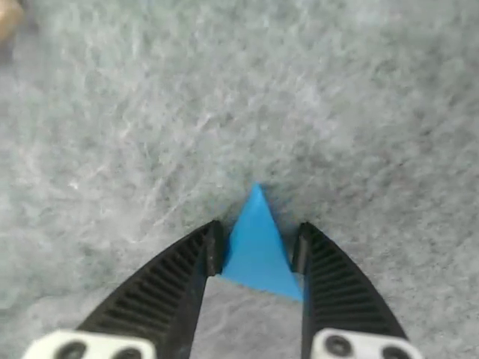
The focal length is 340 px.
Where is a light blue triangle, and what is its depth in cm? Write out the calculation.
Position in the image: (258, 253)
Edge pixels: (223, 264), (282, 241)
Span in pixels = √((282 − 223)² + (264 − 241)²) = 63 px
Physical span ≈ 2.2 cm
Distance from the camera = focal length × physical span ÷ span in pixels = 340 × 2.2 ÷ 63 = 11.9 cm
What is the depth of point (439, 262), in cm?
13.6
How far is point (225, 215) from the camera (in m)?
0.122
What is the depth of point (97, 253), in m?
0.126
